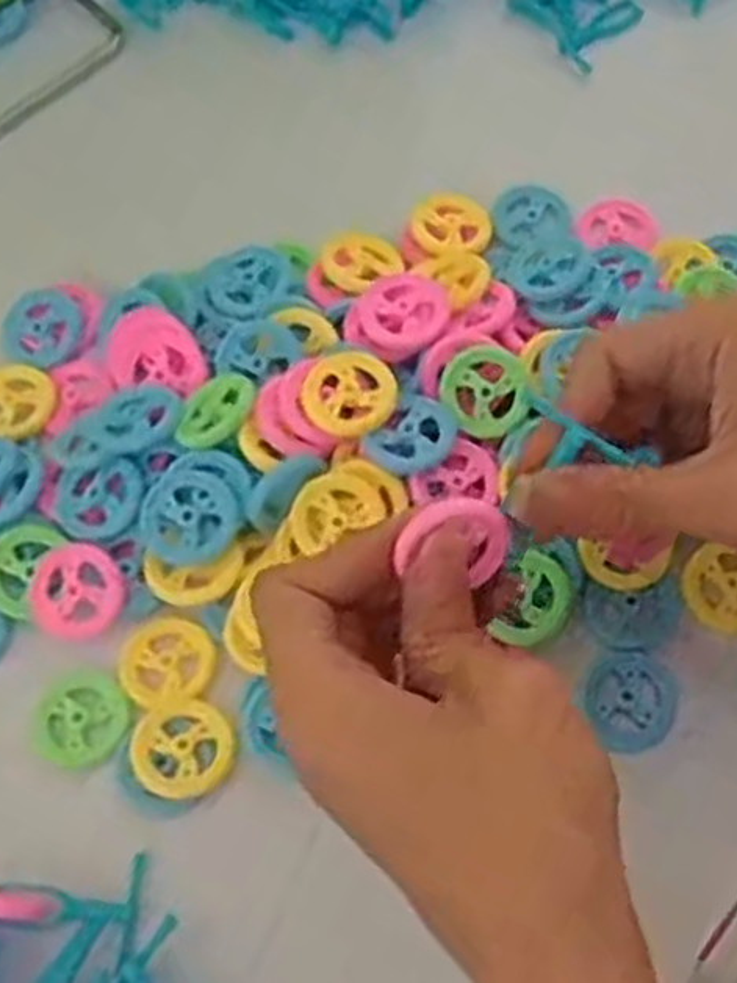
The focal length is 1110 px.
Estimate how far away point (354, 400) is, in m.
0.35
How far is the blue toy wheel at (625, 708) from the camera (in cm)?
34.6
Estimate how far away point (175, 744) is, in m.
0.33
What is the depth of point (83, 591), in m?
0.35
